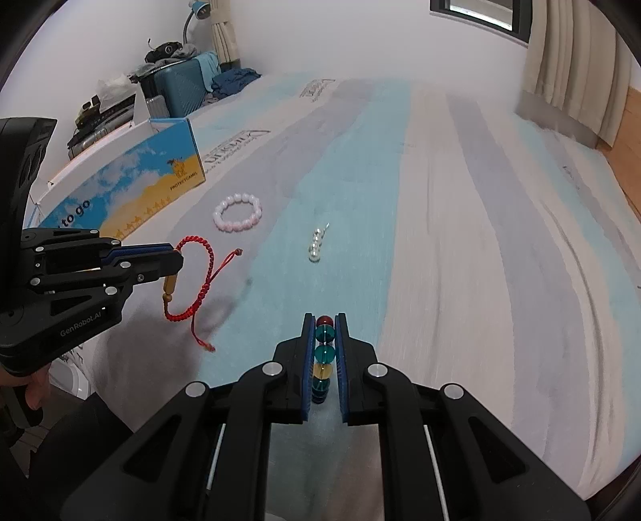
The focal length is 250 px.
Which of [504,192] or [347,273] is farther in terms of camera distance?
[504,192]

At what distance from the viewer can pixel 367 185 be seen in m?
0.355

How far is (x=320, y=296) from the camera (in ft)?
0.755

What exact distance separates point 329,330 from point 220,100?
1.184 m

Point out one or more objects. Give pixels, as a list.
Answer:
- coloured bead bracelet (324, 354)

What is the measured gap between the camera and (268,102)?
74.7 cm

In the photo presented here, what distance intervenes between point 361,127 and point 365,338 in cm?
52.9

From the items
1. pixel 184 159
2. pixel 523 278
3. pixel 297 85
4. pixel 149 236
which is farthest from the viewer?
pixel 297 85

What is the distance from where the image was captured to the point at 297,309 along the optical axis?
0.223m

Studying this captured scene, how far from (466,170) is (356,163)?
0.233 metres

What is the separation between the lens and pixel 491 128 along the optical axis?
2.051ft

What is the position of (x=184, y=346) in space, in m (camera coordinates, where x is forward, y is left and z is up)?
(0.192, 0.133, -0.080)

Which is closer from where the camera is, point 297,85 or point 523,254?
point 523,254

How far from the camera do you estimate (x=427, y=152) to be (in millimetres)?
465

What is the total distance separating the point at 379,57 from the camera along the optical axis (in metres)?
0.807

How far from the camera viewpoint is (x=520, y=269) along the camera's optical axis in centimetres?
24.2

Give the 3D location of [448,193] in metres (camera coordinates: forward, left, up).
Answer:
(0.351, -0.194, 0.108)

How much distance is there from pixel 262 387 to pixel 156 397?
7.18 inches
